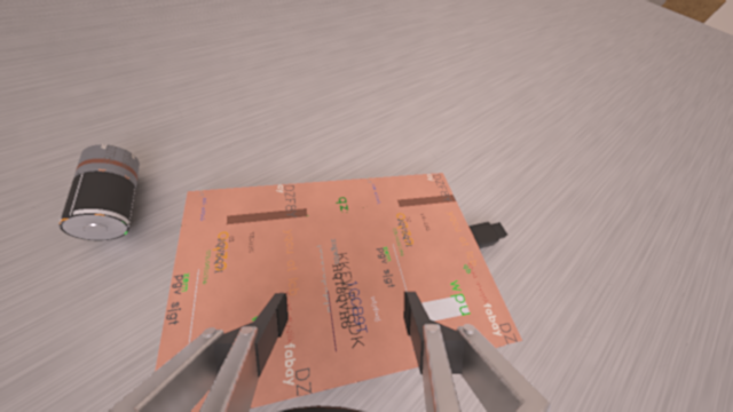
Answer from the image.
[request] Tell me if the battery located at (101, 193) is nearer to the camera than 40 centimetres. True or false?
[reply] true
[request] Which sits closer to the camera, point (568, 137) or the book located at (330, 276), in this frame?
[reply] the book located at (330, 276)
[request] Please tell me the depth of point (623, 321) as seen from the camera. Roughly is fine. Spell it out.
[reply] twenty-one centimetres
